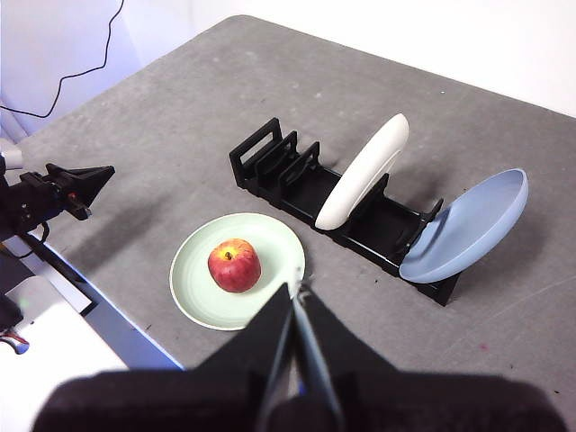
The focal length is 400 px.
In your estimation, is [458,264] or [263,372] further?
[458,264]

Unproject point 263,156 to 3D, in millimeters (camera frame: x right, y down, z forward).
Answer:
(-53, -97, 671)

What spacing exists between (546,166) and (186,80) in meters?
0.758

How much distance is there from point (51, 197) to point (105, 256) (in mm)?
141

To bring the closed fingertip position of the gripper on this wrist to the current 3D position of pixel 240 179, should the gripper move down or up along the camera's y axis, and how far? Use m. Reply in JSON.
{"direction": "up", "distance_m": 0.087}

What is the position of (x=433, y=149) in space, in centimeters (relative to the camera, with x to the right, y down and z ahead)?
(25.3, -11.9, 74.6)

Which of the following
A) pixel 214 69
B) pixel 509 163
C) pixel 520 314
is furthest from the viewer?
pixel 214 69

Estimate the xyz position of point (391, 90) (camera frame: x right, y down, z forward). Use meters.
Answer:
(0.206, -0.266, 0.868)

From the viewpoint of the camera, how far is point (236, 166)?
2.246ft

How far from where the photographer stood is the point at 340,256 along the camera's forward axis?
2.036 ft

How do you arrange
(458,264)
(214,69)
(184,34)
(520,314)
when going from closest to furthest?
(458,264), (520,314), (214,69), (184,34)

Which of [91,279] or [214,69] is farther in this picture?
[214,69]

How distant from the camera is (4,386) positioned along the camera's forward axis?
20.69 inches

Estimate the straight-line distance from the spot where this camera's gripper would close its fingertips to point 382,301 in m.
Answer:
0.463

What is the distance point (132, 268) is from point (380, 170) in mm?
402

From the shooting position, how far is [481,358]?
513 millimetres

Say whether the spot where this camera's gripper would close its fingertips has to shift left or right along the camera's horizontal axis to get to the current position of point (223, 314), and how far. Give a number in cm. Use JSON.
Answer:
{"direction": "left", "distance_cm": 10.0}

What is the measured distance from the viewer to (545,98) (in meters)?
0.789

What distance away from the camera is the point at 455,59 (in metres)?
0.854

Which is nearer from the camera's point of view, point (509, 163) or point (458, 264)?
point (458, 264)

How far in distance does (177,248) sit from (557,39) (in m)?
0.743

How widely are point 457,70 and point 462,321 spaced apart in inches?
22.32

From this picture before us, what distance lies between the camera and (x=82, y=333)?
568 mm

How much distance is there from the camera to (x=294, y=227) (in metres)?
0.662

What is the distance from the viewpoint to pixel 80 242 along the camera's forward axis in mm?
668

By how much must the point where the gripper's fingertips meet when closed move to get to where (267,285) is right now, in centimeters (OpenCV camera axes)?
(-4.0, 7.8, 45.8)

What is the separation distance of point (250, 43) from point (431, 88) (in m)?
0.463
